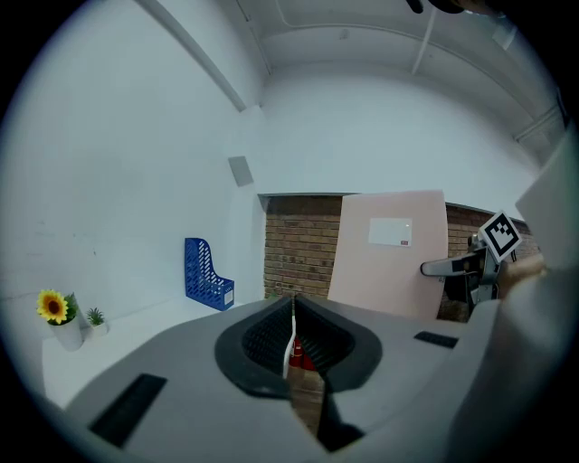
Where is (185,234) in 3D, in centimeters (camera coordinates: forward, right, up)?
(59.1, -53.1, -2.4)

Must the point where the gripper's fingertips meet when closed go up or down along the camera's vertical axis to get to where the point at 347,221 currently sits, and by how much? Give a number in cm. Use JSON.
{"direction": "up", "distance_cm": 7.4}

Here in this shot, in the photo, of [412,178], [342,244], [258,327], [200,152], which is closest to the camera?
[258,327]

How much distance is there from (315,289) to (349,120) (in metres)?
1.390

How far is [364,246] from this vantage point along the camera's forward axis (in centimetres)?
27.3

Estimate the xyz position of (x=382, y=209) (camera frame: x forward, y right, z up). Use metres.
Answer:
(0.262, 0.199, 0.045)

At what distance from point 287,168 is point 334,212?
1.596ft

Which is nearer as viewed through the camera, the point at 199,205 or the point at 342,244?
the point at 342,244

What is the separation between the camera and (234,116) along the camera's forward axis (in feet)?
2.751

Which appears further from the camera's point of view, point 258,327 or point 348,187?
point 348,187

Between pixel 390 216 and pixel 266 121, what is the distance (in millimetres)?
1294

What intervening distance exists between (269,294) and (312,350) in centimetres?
115.6

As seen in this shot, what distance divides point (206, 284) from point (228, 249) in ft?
1.355

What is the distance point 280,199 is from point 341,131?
2.422ft

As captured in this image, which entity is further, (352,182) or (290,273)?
(290,273)

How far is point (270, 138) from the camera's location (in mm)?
1005

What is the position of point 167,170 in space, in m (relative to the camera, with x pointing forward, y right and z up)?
(0.468, -0.555, 0.271)

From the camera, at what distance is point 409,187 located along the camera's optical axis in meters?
0.760

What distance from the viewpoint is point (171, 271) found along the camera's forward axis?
510 millimetres

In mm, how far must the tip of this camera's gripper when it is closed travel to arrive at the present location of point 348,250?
219

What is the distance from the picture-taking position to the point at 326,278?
1.010 metres

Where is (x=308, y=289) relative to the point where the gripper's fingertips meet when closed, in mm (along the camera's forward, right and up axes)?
(928, 136, -429)

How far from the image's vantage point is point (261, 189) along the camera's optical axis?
3.309 feet

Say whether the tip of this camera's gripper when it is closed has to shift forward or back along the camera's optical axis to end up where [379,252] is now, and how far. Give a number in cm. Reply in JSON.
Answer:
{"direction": "forward", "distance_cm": 14.2}

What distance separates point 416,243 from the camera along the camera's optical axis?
0.211 meters

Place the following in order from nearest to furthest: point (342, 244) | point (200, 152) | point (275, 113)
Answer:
point (342, 244) → point (200, 152) → point (275, 113)

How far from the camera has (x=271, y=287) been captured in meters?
1.111
